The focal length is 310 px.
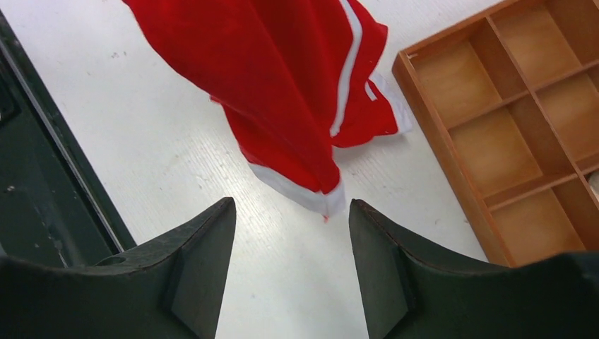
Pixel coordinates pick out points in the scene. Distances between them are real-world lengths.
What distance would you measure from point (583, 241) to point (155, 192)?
0.47 meters

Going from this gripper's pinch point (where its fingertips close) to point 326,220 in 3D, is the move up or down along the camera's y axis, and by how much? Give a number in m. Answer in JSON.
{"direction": "down", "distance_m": 0.040}

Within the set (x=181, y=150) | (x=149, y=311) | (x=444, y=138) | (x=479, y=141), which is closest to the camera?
(x=149, y=311)

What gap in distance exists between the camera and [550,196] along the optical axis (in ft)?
1.01

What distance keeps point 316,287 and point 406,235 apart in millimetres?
272

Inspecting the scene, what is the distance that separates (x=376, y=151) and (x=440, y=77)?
10.6 cm

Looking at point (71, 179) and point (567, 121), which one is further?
point (71, 179)

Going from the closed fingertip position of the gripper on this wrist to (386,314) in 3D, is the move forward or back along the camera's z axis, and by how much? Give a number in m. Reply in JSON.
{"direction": "back", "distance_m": 0.060}

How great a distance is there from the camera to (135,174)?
1.283ft

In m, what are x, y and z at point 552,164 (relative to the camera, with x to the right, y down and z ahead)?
(0.247, -0.004, 0.293)

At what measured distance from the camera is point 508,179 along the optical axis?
0.32 m

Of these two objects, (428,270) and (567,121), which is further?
(567,121)

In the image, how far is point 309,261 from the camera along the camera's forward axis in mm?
348

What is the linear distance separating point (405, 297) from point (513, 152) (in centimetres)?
32.0

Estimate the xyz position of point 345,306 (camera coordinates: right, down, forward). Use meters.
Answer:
(0.054, 0.152, 0.339)

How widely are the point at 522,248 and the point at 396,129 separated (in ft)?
0.58

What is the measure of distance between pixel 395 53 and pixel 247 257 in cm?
29.1

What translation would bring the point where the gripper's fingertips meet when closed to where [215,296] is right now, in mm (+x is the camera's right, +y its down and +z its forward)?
(-27, 29, -36)

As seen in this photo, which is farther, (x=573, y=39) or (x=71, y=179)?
(x=71, y=179)

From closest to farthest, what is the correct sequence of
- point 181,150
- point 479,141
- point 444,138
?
1. point 444,138
2. point 479,141
3. point 181,150

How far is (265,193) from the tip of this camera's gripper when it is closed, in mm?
217

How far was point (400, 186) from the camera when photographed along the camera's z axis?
1.109 ft

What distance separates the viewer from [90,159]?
1.321 ft

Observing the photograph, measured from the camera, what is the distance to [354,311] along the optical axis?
0.34m

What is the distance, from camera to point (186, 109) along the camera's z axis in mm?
386

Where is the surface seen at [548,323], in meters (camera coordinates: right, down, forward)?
(0.031, 0.019, 0.037)

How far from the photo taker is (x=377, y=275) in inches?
3.90
